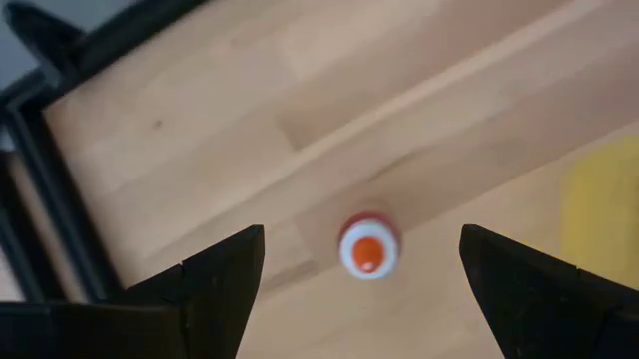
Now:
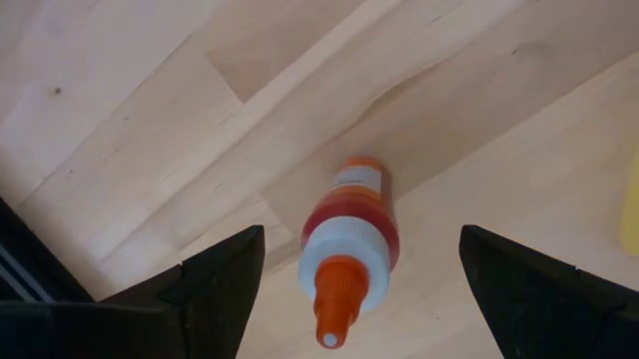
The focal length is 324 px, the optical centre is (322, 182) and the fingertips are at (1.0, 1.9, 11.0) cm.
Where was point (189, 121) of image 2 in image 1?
[251, 158]
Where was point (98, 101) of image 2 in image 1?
[187, 135]
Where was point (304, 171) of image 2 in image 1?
[328, 208]
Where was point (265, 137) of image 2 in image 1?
[304, 178]
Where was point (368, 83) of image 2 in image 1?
[384, 152]
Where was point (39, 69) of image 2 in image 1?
[151, 107]
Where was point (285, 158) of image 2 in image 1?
[316, 196]
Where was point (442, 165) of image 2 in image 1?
[426, 218]
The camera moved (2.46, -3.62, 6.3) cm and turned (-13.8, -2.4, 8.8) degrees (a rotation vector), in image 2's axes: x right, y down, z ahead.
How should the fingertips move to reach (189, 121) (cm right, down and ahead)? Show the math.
Match in image 1: (251, 158)
Lens distortion: small
Corrected for the turn = (251, 158) rotated by (13.8, 2.4, -8.8) degrees = (253, 88)
Parallax in x = 253 − 189 = 64 px
Pixels from centre = 253 − 322 = -69 px
Depth = (focal length × move right − pixels from centre × move ahead) / parallax = (324 × 2.46 − (-69) × 6.3) / 64 = (797.04 − (-434.7)) / 64 = 1231.74 / 64 = 19.2 cm
Right of the camera = (x − centre x) × depth / focal length = (189 − 322) × 19.2 / 324 = -7.9 cm
Down from the camera = (y − centre y) × depth / focal length = (121 − 182) × 19.2 / 324 = -3.6 cm
From the fingertips = (right, down, depth) − fingertips = (-7.9, -3.6, 19.2) − (1.0, 1.9, 11.0) = (-8.9, -5.5, 8.2) cm
Between the fingers? no
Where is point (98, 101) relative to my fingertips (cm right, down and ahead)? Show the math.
Match in image 1: (187, 135)
Lens distortion: small
Corrected for the turn = (187, 135) rotated by (13.8, 2.4, -8.8) degrees = (183, 75)
Parallax in x = 183 − 98 = 85 px
Pixels from centre = 183 − 322 = -139 px
Depth = (focal length × move right − pixels from centre × move ahead) / parallax = (324 × 2.46 − (-139) × 6.3) / 85 = (797.04 − (-875.7)) / 85 = 1672.74 / 85 = 19.7 cm
Right of the camera ≈ -13.8 cm
Down from the camera ≈ -5.0 cm
From the fingertips = (right, down, depth) − fingertips = (-13.8, -5.0, 19.7) − (1.0, 1.9, 11.0) = (-14.8, -6.9, 8.7) cm
Between the fingers? no
